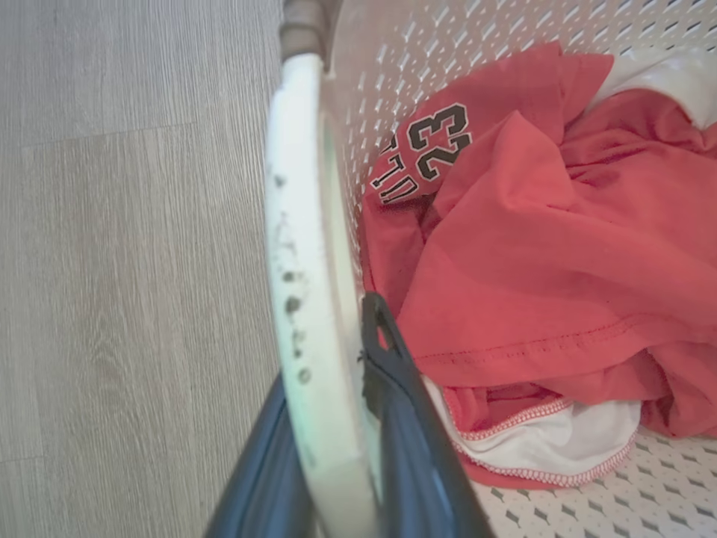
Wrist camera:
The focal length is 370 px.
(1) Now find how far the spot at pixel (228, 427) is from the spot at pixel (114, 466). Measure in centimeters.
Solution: Just about 11.5 centimeters.
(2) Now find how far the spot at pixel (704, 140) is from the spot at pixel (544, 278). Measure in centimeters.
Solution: Just about 12.9 centimeters.
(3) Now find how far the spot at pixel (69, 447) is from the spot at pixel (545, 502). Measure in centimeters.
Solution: Just about 41.0 centimeters.
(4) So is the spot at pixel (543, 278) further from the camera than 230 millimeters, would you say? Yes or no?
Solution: No.
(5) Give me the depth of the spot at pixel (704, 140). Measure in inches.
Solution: Approximately 7.0 inches.
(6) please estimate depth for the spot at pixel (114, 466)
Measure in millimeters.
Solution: 345 millimeters.
